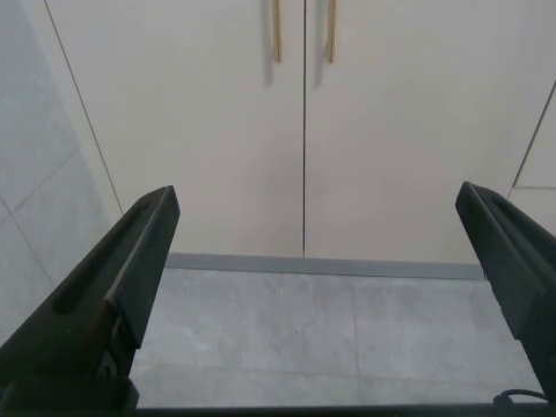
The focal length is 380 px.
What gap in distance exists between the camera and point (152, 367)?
0.827 m

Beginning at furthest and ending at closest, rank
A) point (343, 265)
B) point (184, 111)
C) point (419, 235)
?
1. point (343, 265)
2. point (419, 235)
3. point (184, 111)

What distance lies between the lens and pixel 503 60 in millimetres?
587

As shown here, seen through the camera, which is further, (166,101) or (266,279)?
(266,279)

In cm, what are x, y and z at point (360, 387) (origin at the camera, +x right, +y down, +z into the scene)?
(17.4, 37.6, 77.8)

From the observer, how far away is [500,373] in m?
0.786

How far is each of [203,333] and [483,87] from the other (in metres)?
0.767

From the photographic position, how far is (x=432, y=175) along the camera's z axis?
0.731 metres

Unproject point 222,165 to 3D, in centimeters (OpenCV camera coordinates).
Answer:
(-10.9, -8.6, 76.1)

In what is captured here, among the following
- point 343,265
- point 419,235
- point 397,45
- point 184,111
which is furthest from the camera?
point 343,265

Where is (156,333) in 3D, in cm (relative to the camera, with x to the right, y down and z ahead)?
(-28.4, 29.4, 89.3)

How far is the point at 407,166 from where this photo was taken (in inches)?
28.49

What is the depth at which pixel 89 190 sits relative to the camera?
79.8cm

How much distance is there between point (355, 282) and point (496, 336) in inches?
13.69

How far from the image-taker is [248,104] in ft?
2.220

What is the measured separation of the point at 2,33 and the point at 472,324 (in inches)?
41.85

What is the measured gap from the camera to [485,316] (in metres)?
0.883

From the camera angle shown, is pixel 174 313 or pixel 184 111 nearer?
pixel 184 111

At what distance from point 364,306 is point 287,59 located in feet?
1.990

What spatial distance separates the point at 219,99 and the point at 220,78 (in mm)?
38

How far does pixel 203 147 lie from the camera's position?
2.427 ft

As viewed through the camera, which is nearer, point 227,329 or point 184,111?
point 184,111

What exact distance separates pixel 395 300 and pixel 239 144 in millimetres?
549
